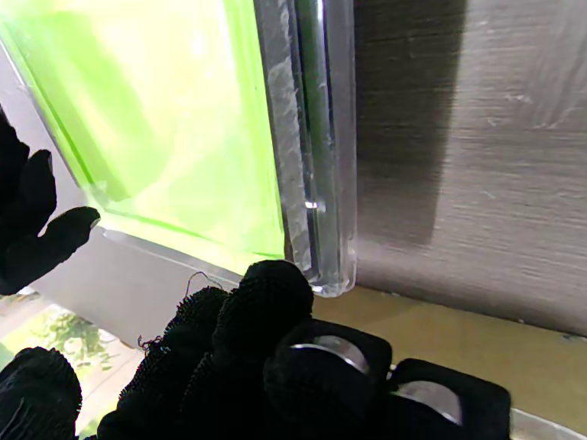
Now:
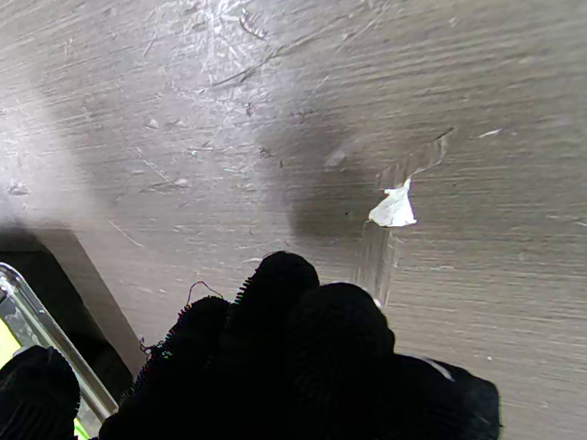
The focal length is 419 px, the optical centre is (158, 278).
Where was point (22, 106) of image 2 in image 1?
out of view
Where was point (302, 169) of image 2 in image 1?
out of view
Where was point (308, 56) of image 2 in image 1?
out of view
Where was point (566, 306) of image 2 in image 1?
out of view
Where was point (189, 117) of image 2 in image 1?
out of view
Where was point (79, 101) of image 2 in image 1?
out of view
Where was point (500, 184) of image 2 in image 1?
out of view
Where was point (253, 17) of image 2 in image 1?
out of view
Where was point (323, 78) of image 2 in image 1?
out of view
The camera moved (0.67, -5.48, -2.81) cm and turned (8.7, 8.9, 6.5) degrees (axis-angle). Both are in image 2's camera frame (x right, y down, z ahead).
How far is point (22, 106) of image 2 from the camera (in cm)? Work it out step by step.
Match in image 1: out of view, so can't triangulate
Depth by eye ≈ 18.2 cm
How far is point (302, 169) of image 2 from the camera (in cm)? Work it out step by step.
Match in image 1: out of view, so can't triangulate
Depth by eye ≈ 13.5 cm
